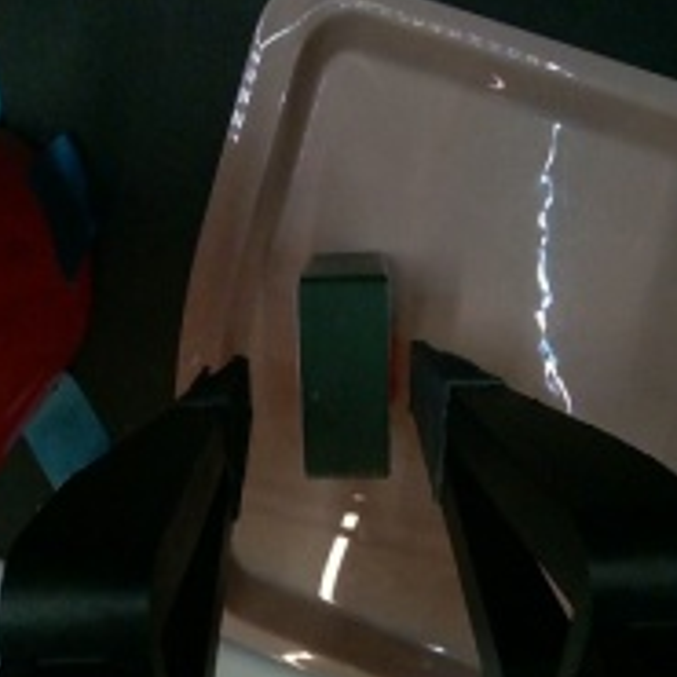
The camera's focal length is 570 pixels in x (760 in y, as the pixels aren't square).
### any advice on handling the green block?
Close both fingers evenly on its long sides and lift it straight up.

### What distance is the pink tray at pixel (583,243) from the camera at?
17.3 centimetres

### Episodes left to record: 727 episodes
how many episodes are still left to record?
727 episodes

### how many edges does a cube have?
A cube has 12 edges.

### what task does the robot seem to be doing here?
It seems to be picking up or placing a green block on a tray.

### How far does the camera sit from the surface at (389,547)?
19.2 centimetres

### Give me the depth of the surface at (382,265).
16.3 centimetres

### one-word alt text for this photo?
Gripper

